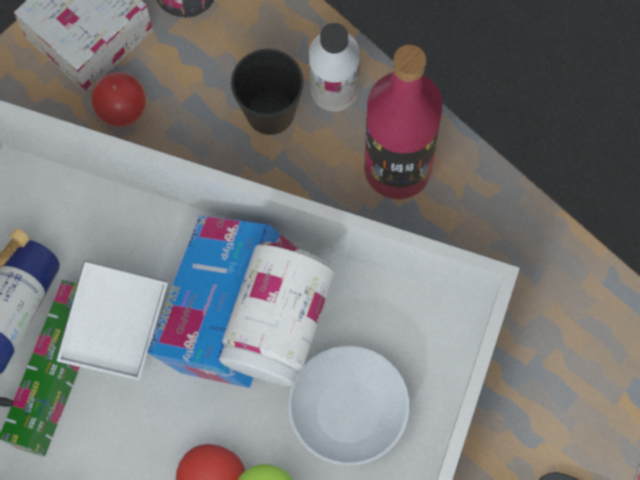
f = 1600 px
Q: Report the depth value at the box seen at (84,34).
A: around 1.76 m
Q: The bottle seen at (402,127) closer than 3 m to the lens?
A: yes
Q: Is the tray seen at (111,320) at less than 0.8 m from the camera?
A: no
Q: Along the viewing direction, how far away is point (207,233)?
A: around 1.70 m
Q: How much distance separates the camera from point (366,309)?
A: around 1.74 m
